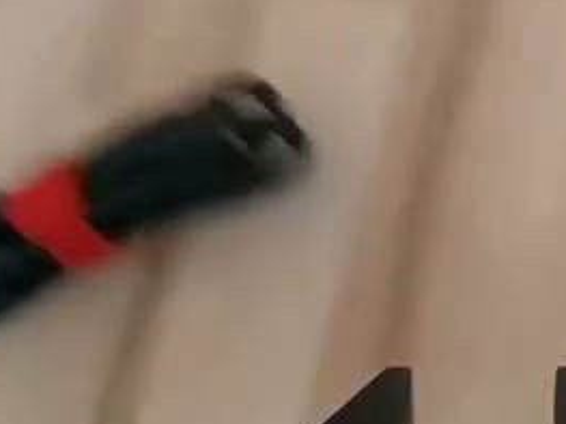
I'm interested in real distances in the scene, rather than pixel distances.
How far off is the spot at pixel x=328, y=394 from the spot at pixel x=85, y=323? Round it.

Around 7 centimetres.

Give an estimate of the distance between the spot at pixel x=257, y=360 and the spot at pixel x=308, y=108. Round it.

Best guess: 7 centimetres.

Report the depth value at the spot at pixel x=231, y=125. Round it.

The depth is 18 centimetres.

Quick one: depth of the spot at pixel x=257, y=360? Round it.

Around 20 centimetres.

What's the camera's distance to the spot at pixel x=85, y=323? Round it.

I'd say 21 centimetres.

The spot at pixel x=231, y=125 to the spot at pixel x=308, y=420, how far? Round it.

Estimated: 8 centimetres.

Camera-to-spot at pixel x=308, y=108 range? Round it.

Roughly 20 centimetres from the viewpoint.

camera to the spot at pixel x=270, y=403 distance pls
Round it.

Looks like 20 centimetres.

